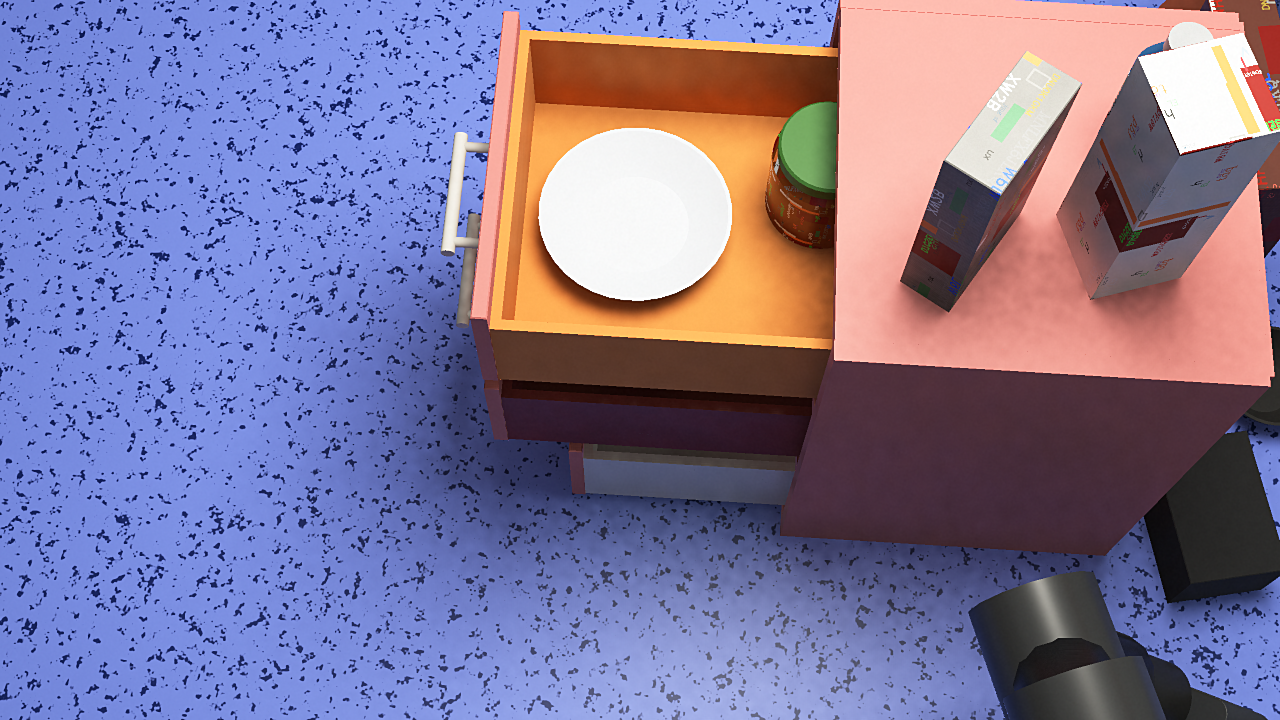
Is the box at x=1215, y=527 or the surface at x=907, y=101 the nearer one? Tell me briefly.
The nearer one is the surface at x=907, y=101.
Okay, how far behind the surface at x=1227, y=397 does the surface at x=1128, y=527 sit? Tell me briefly.
1.0 feet, approximately.
Calculate the distance from the box at x=1215, y=527 to the surface at x=1227, y=397. Tell me briefly.
Somewhere around 1.2 feet.
